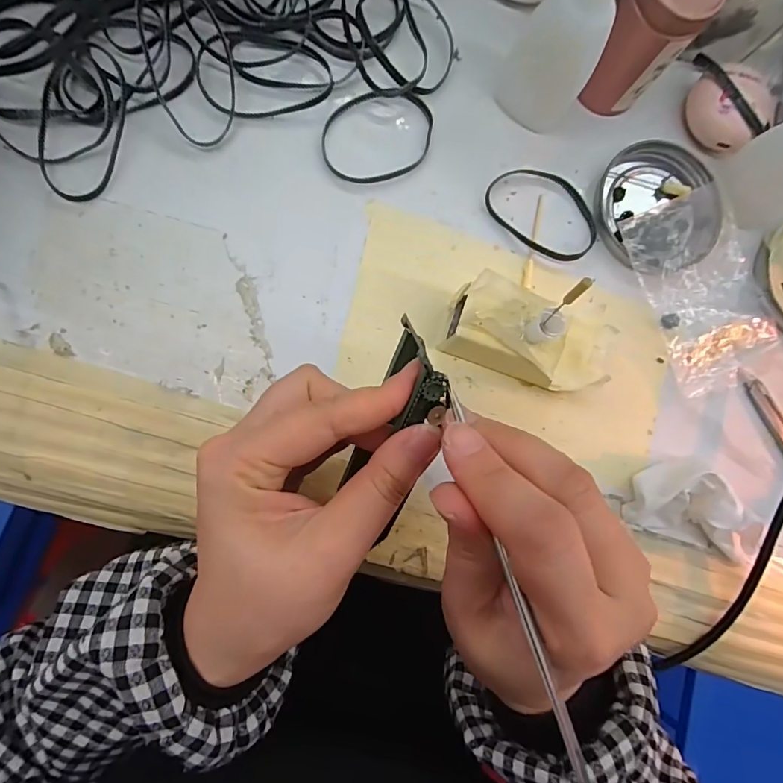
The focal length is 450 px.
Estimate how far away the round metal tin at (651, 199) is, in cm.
27.5
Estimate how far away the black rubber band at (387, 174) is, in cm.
25.7
